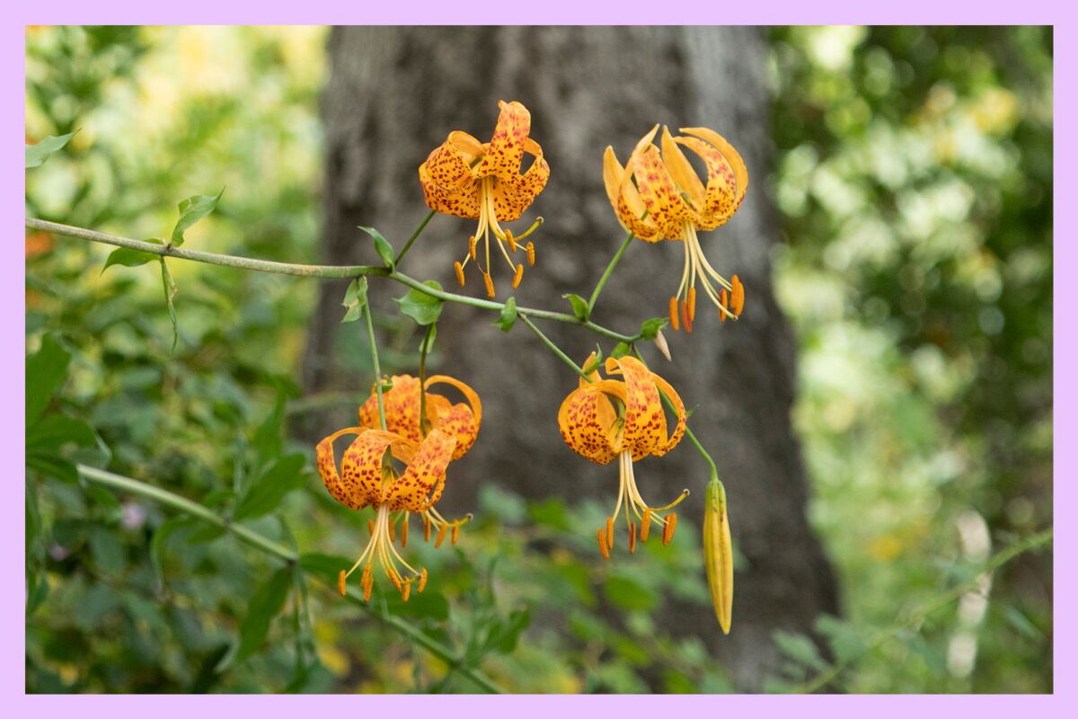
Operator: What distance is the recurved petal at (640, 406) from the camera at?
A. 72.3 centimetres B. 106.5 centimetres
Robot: A
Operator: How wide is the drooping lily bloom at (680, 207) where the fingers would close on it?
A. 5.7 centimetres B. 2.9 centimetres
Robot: A
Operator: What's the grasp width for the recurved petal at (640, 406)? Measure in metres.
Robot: 0.016 metres
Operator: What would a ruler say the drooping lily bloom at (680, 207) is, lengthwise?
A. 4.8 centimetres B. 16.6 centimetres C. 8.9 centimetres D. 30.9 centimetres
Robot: C
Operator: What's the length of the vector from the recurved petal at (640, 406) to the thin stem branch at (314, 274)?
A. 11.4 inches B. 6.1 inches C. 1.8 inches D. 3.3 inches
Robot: B
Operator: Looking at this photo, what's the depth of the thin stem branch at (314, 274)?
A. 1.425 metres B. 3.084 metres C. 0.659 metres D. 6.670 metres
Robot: C
